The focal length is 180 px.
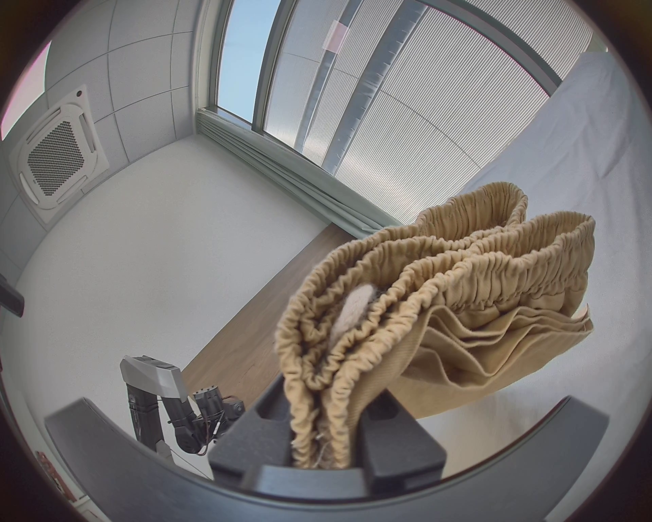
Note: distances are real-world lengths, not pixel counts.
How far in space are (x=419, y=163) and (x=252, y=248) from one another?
1.178 meters

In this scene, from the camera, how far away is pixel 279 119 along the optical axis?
1221 mm

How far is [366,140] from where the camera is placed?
0.976 metres

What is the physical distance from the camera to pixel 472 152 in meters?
0.677

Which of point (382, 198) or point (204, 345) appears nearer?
point (204, 345)

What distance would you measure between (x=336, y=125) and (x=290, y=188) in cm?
58.9

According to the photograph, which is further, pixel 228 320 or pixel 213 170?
pixel 213 170

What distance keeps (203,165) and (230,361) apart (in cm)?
174.7

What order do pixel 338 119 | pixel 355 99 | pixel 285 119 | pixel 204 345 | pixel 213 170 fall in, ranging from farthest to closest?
pixel 213 170 > pixel 285 119 > pixel 338 119 > pixel 355 99 > pixel 204 345

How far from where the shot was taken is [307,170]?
1217mm

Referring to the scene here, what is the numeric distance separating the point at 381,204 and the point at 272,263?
0.851 m

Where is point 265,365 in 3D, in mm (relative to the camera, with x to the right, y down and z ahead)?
(-306, 528, 796)

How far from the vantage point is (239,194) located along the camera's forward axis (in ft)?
4.357

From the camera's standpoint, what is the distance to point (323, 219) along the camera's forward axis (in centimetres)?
139.8

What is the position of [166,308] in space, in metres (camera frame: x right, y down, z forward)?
(-0.890, 0.261, 0.763)

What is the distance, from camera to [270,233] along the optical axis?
122.3cm

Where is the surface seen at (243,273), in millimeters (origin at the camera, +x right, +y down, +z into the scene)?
(-500, 74, 1020)

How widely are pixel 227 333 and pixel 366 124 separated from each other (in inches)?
57.35

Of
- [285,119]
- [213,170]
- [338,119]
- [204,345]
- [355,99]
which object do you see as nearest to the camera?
[204,345]

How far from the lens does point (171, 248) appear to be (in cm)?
93.7

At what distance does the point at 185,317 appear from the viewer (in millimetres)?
785

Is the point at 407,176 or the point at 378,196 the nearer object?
the point at 407,176

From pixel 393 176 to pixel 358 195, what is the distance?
26.7 centimetres
